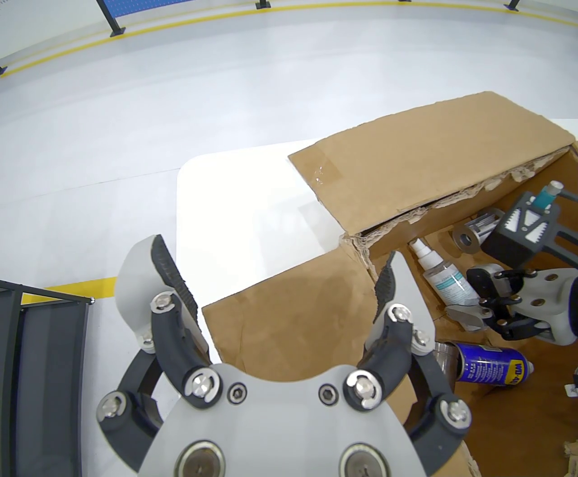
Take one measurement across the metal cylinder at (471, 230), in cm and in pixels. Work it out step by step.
True size ≈ 6.4 cm
Edge pixels: (460, 248), (486, 209)
Apparent size = sqrt((486 - 460)^2 + (248 - 209)^2) = 47 px
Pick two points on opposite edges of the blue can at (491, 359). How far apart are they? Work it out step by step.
True size ≈ 4.2 cm
Edge pixels: (489, 384), (493, 346)
Apparent size = sqrt((493 - 489)^2 + (384 - 346)^2) = 38 px
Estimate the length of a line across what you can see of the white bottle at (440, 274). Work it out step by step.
True size ≈ 4.0 cm
Edge pixels: (429, 283), (454, 264)
Apparent size = sqrt((454 - 429)^2 + (283 - 264)^2) = 31 px
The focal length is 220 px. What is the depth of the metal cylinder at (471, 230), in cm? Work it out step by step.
Distance = focal length * true size / apparent size = 220 * 6.4 / 47 = 30.0 cm
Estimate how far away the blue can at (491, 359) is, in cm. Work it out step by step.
Distance = focal length * true size / apparent size = 220 * 4.2 / 38 = 24.3 cm
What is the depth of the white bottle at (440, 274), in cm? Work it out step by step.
Distance = focal length * true size / apparent size = 220 * 4.0 / 31 = 28.4 cm
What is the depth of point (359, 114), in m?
1.357
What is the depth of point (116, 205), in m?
1.177
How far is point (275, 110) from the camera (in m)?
1.395
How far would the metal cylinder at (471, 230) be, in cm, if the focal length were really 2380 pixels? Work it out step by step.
Distance = focal length * true size / apparent size = 2380 * 6.4 / 47 = 324.1 cm
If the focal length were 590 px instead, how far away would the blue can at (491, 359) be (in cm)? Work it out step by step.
Distance = focal length * true size / apparent size = 590 * 4.2 / 38 = 65.2 cm
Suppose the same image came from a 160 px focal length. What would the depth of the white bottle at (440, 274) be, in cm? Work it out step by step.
Distance = focal length * true size / apparent size = 160 * 4.0 / 31 = 20.6 cm
